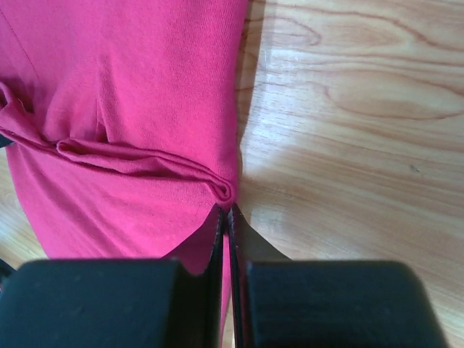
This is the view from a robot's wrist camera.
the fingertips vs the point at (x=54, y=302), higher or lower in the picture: higher
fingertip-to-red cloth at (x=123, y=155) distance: 0.070 m
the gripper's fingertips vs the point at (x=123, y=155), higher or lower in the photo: lower
